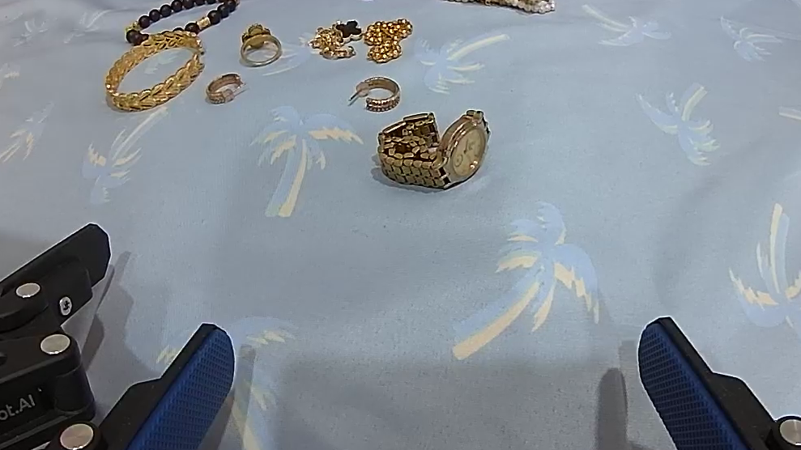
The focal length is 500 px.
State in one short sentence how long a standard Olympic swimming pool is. A standard Olympic swimming pool is 50 metres long.
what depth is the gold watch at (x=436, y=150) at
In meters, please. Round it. Approx. 0.17 meters
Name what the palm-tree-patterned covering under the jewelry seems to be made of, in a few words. Fabric, likely woven cloth
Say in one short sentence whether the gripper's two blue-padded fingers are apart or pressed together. The two blue-padded fingers are apart.
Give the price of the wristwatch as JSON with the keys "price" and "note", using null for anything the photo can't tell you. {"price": null, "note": "The photo can't show what the watch costs."}
